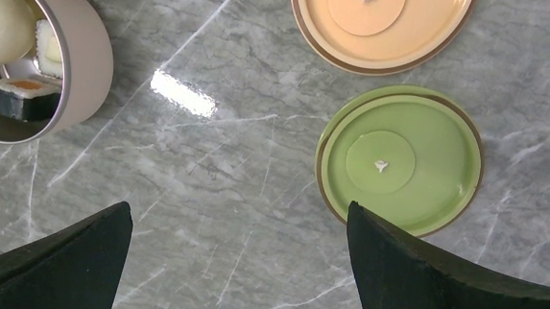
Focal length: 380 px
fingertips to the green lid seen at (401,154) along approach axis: 9.3 cm
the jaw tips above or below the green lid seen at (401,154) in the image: Below
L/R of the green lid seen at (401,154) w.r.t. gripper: Right
